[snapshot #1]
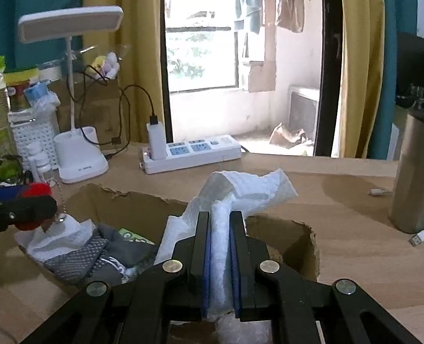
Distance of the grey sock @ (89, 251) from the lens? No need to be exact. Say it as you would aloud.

seven inches

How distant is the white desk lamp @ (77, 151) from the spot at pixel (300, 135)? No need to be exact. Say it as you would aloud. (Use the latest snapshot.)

eighty-eight inches

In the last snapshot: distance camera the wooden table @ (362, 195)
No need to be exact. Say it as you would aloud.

thirteen inches

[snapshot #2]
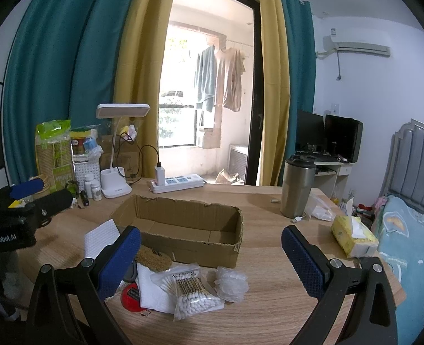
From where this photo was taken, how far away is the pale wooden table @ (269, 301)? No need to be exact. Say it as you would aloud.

eight inches

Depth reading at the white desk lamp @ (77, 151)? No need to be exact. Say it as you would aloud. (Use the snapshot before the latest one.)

seventeen inches

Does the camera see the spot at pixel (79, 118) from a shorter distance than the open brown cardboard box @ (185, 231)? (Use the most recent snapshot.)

no

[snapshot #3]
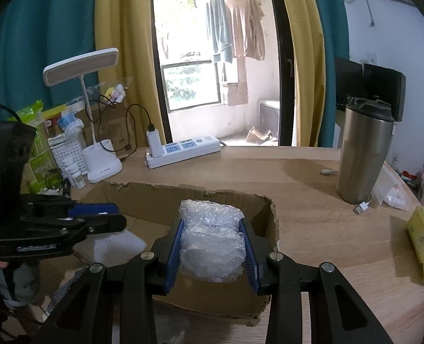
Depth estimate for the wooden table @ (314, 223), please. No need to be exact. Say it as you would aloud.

eight inches

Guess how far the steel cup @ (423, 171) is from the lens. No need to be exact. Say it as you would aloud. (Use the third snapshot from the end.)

eight inches

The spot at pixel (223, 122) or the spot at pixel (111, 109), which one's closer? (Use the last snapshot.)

the spot at pixel (111, 109)

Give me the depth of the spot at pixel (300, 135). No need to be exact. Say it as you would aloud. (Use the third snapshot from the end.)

ninety-two inches

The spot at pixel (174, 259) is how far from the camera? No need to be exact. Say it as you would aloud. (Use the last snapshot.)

three inches

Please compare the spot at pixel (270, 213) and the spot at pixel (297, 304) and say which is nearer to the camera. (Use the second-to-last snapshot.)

the spot at pixel (297, 304)

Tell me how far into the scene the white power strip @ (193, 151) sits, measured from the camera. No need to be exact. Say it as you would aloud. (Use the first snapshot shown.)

eighteen inches

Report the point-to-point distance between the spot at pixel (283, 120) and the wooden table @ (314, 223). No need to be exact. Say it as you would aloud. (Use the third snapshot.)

forty-two inches

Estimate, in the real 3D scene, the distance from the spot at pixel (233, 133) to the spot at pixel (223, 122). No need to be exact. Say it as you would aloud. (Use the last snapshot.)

nine inches

